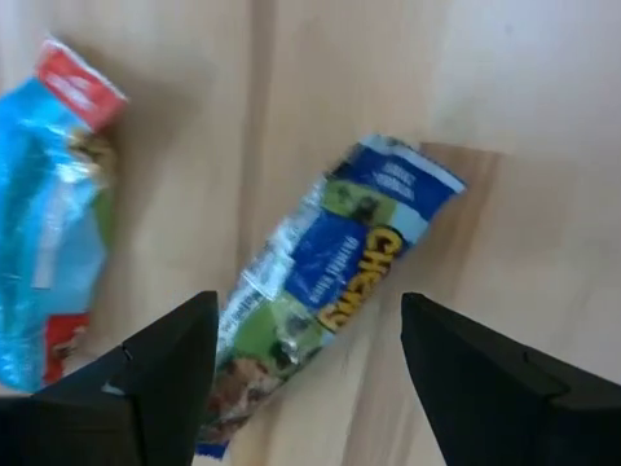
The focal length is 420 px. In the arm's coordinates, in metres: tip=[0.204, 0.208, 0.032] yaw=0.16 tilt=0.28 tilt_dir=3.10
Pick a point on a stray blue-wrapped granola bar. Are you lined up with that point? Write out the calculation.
Stray blue-wrapped granola bar: pixel (369, 206)
Going straight down, the gripper lands at: (312, 306)
Offset right in the image ≈ 0.014 m
Offset up in the image ≈ 0.027 m
Image right, in the arm's axes = (cos(yaw), sin(yaw)) = (cos(0.16), sin(0.16)) = (0.987, 0.159)
Image up, in the arm's axes = (-sin(yaw), cos(yaw)) = (-0.159, 0.987)
Move = offset right × image right + offset up × image up = 0.014 × (0.987, 0.159) + 0.027 × (-0.159, 0.987) = (0.010, 0.029) m
Goal = tip + move = (0.204, 0.208) + (0.010, 0.029) = (0.214, 0.237) m
Length of the move = √(0.010² + 0.029²) = 0.031 m
Lined up (within 0.02 m)? 0.031 ≥ 0.02, so no
